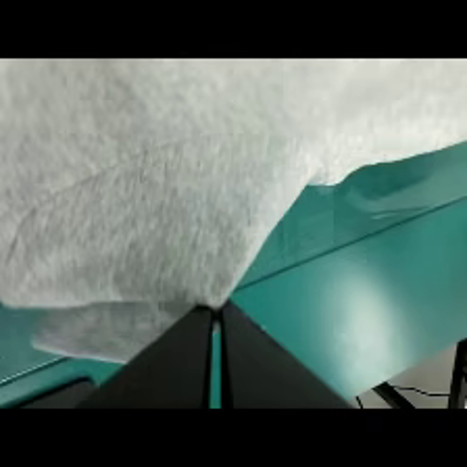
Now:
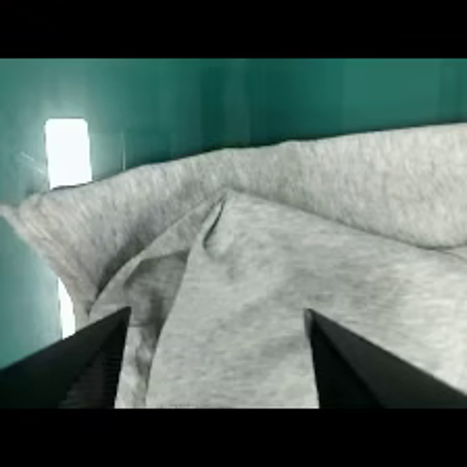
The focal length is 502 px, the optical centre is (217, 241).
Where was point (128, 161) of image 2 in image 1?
out of view
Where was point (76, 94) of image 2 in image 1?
out of view
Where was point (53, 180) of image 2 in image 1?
out of view
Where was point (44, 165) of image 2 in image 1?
out of view
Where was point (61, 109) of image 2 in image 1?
out of view
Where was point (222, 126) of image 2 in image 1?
out of view
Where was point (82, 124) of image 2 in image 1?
out of view
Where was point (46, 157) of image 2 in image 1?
out of view
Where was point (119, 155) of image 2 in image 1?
out of view
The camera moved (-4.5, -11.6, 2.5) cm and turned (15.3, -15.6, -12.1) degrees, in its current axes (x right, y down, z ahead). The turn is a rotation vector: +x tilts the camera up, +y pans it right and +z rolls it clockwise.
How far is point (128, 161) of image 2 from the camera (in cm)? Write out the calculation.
Match in image 1: out of view, so can't triangulate
Estimated depth ~ 24.7 cm
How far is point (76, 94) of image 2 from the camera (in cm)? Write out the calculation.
Match in image 1: out of view, so can't triangulate
Estimated depth ~ 24.0 cm
